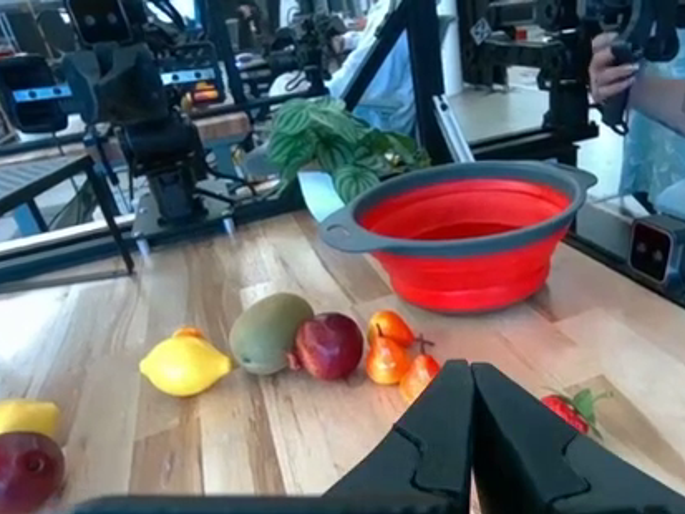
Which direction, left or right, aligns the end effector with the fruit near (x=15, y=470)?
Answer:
left
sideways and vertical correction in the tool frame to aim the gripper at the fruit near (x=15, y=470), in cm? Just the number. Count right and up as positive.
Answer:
(-24.3, -13.8)
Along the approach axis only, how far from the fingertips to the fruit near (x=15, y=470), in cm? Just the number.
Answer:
15.5
